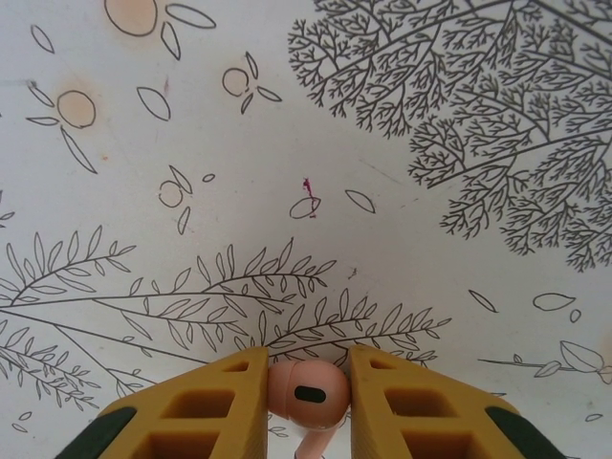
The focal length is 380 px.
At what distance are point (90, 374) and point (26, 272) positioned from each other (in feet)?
0.106

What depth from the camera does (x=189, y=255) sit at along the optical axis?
3.50 inches

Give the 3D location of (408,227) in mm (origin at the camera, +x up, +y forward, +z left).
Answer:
(0, 82, -22)

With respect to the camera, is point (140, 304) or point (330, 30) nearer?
point (330, 30)

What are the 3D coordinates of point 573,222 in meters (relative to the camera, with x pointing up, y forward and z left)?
(0.001, 0.079, -0.056)

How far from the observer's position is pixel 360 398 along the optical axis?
6.9 centimetres

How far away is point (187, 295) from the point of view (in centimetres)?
9.2

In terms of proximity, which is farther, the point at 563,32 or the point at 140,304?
the point at 140,304

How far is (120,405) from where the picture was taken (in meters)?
0.065

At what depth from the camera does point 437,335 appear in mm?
89

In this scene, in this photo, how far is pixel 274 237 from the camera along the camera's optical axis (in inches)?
3.37

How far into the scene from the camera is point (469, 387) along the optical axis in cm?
7.0

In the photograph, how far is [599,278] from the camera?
0.268 feet

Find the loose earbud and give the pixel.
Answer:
(308, 397)

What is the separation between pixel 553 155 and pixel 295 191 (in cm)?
5.3

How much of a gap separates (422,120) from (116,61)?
64 mm

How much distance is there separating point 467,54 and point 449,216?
32 millimetres
